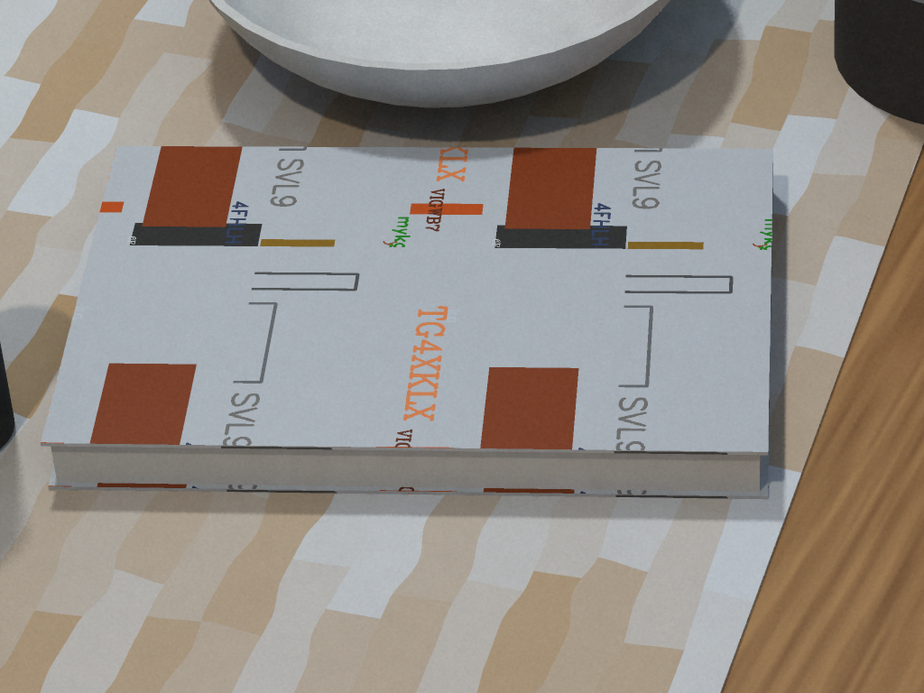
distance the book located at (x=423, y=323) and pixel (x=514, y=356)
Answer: 2.7 cm
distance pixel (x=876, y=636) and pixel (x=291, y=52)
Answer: 24.0 cm
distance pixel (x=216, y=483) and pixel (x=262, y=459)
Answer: 1.5 cm
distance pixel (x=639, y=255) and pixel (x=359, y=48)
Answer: 13.7 cm
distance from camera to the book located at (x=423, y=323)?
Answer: 87.1 cm
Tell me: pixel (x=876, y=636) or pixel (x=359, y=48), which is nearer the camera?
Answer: Pixel (x=876, y=636)
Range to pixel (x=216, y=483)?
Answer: 85.0 cm
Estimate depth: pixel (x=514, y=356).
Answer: 85.9 cm
